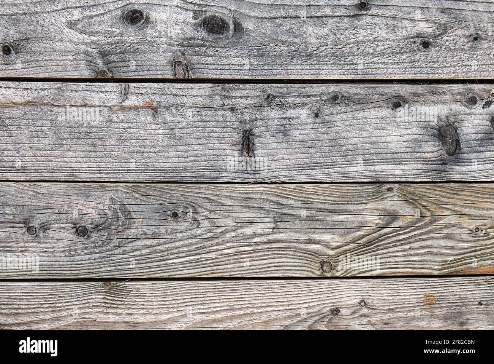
Give the true size of the dark knot in wood located at [449, 138] along its longest axis. (in centimeters) Answer in a sentence.
I'd guess 5.0 cm.
The dark knot in wood located at [449, 138]: how wide, in centimeters? Tell me briefly.
About 2.5 cm across.
Depth estimate for the dark knot in wood located at [449, 138], please. (in centimeters) Tell me briefly.
Roughly 63.9 cm.
